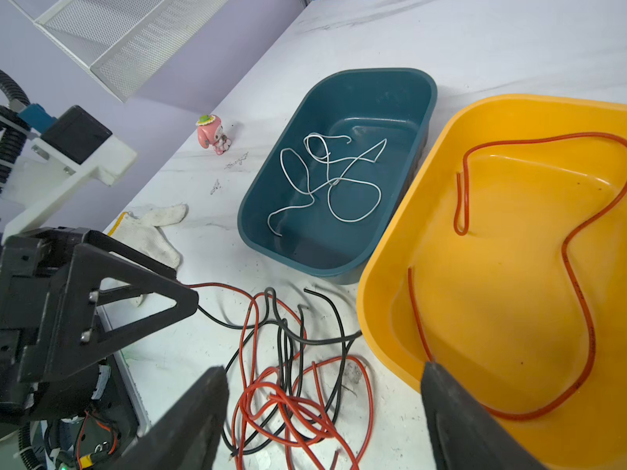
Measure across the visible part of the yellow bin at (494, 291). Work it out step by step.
Real size: about 23.2 cm
Edge pixels: (496, 409), (584, 100)
Apparent size = sqrt((584 - 496)^2 + (409 - 100)^2) = 321 px
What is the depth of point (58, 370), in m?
0.14
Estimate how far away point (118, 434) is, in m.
0.28
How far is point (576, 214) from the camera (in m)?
0.23
